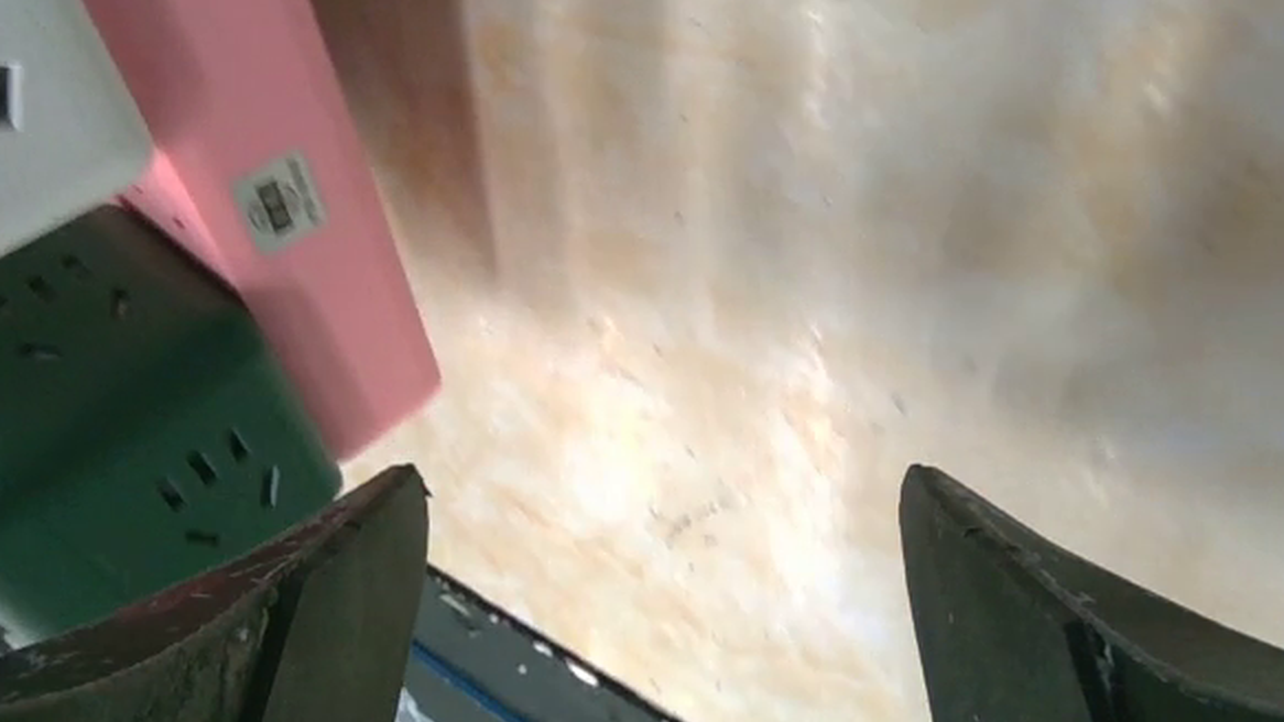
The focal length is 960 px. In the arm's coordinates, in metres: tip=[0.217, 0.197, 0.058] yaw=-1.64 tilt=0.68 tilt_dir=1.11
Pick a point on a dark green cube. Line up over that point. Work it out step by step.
Dark green cube: pixel (58, 414)
Going straight down, the gripper lands at: (820, 340)
Error right in the image ≈ -0.076 m
Error up in the image ≈ 0.010 m (measured parallel to the ground, though from here the point appears below the landing spot)
Image right, in the arm's axes = (cos(yaw), sin(yaw)) = (cos(-1.64), sin(-1.64)) = (-0.069, -0.998)
Image up, in the arm's axes = (-sin(yaw), cos(yaw)) = (0.998, -0.069)
Move = error right · image right + error up · image up = -0.076 · (-0.069, -0.998) + 0.010 · (0.998, -0.069) = (0.015, 0.075) m
Goal = tip + move = (0.217, 0.197) + (0.015, 0.075) = (0.232, 0.272) m
Length of the move = √(0.015² + 0.075²) = 0.076 m
Lined up before moving (within 0.02 m)? 0.076 ≥ 0.02, so no
